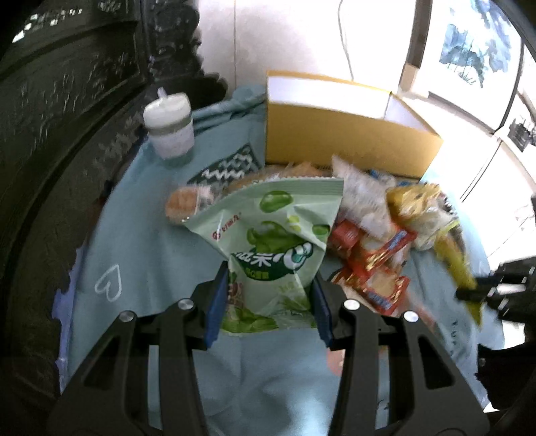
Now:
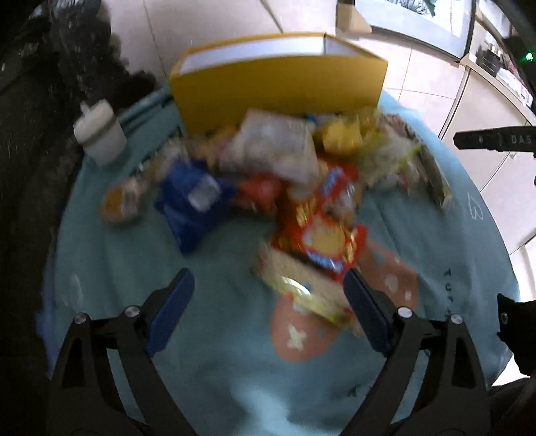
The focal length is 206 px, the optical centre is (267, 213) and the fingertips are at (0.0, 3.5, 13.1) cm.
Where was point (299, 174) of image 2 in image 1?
[377, 231]
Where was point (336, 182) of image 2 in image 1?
[398, 241]
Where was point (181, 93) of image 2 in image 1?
[272, 120]
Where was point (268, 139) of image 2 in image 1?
[360, 195]
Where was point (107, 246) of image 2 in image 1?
[163, 243]
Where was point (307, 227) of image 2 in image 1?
[372, 273]
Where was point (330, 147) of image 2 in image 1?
[402, 213]
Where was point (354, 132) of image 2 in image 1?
[418, 204]
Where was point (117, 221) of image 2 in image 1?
[182, 222]
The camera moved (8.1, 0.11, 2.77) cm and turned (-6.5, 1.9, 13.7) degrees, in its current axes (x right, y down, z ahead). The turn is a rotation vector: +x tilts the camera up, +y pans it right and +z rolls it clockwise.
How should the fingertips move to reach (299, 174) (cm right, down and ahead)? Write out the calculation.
Same point in image 1: (377, 231)
Lens distortion: too large to triangulate
Estimated depth ~ 17.0 cm
Right of the camera = (x - centre x) * depth / focal length = (299 - 267) * 17.0 / 206 = 2.6 cm
Down from the camera = (y - centre y) * depth / focal length = (174 - 213) * 17.0 / 206 = -3.2 cm
From the fingertips = (right, down, depth) - fingertips = (2.6, -3.2, 17.0) - (0.0, 3.5, 13.1) = (2.6, -6.7, 3.9) cm
Between the fingers? no
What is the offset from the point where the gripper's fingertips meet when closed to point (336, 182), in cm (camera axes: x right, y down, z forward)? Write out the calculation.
Same point in image 1: (398, 241)
Lens distortion: too large to triangulate
Estimated depth ~ 17.2 cm
Right of the camera ~ 6.1 cm
Down from the camera ~ -2.7 cm
From the fingertips = (right, down, depth) - fingertips = (6.1, -2.7, 17.2) - (0.0, 3.5, 13.1) = (6.1, -6.2, 4.1) cm
Between the fingers? no
